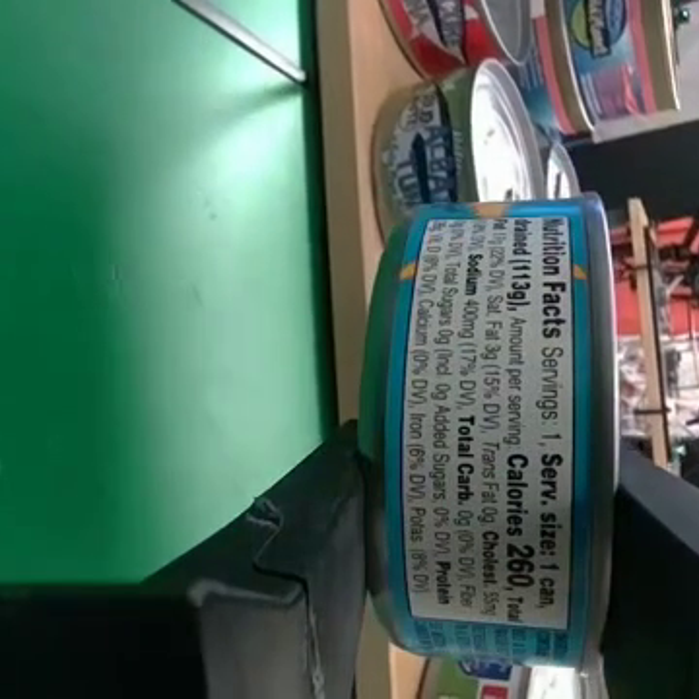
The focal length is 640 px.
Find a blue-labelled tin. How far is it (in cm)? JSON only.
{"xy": [490, 428], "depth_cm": 8.2}
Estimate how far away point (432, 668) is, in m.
0.187
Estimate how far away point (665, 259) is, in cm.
305.4
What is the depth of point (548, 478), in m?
0.080
